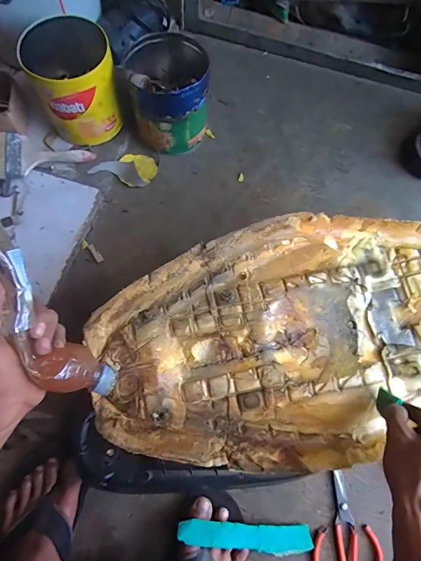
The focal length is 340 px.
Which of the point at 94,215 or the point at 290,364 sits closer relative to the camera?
the point at 290,364

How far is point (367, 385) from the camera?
46.1cm

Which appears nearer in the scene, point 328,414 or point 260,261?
point 328,414

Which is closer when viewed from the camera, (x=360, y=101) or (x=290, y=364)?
(x=290, y=364)

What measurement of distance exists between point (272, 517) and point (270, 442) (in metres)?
0.191

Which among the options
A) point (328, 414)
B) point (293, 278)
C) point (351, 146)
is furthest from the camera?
point (351, 146)

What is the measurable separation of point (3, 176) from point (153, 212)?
0.281 metres

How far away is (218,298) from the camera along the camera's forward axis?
19.15 inches

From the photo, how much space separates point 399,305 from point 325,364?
16.2cm

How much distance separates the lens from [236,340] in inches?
18.53

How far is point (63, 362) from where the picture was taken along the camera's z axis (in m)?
0.338

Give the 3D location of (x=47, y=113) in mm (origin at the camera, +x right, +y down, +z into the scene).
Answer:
(-319, -327, 662)

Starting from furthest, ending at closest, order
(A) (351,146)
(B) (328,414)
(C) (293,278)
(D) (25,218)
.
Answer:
(A) (351,146) → (D) (25,218) → (C) (293,278) → (B) (328,414)

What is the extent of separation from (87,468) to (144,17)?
2.811 ft

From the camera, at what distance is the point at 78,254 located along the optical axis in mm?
636

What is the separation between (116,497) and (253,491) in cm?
21.4

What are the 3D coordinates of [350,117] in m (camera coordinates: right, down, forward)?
(0.315, -0.368, 0.763)

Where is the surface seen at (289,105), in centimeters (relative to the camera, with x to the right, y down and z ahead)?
(18.0, -39.6, 76.6)

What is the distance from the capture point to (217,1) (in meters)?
0.833

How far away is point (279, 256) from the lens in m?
0.511

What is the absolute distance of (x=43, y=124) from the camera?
2.250ft

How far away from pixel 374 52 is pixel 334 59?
8.8 centimetres

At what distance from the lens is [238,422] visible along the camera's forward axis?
1.447 ft
